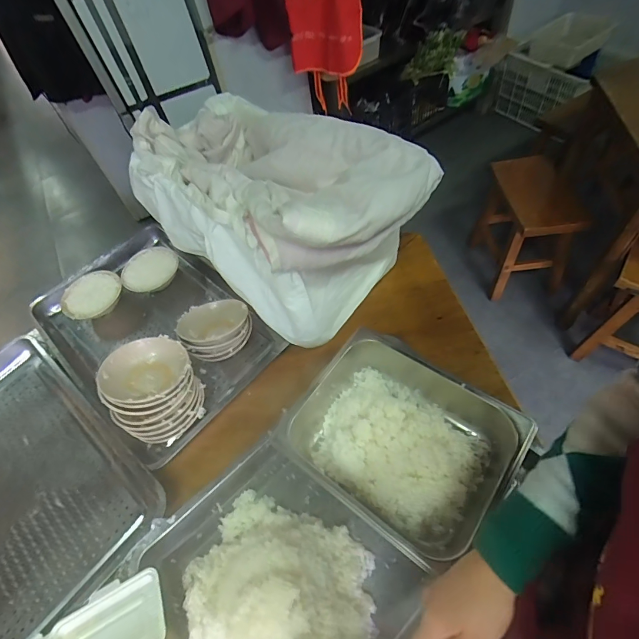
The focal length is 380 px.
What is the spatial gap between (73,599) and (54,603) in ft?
0.171

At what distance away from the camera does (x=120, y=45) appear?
4.471ft

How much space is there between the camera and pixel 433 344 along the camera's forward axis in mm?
789

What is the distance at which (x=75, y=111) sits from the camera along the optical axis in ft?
6.130

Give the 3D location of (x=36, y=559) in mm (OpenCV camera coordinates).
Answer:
(-485, 411, 646)

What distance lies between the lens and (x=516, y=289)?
173.6 centimetres

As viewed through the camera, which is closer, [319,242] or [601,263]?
[319,242]

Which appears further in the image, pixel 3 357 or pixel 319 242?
pixel 3 357

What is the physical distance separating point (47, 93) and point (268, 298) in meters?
1.775

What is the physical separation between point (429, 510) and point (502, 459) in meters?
0.155

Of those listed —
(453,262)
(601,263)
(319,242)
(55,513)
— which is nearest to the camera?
(319,242)

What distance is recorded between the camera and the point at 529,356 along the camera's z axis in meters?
1.591

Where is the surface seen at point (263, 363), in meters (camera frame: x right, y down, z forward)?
(-0.119, 0.094, 0.810)

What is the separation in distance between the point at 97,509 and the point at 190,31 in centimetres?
162.2

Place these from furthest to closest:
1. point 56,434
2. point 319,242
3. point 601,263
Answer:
point 601,263 > point 56,434 > point 319,242

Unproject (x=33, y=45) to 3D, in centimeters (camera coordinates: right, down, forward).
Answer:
(-115.2, -110.2, 152.0)

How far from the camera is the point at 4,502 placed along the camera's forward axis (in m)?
0.709

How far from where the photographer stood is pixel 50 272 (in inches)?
88.69

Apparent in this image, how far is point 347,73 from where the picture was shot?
5.370ft

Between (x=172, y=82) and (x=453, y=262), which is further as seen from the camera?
(x=453, y=262)

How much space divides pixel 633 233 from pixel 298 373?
1.199 m

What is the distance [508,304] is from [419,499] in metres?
1.398

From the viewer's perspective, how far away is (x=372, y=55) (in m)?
1.669
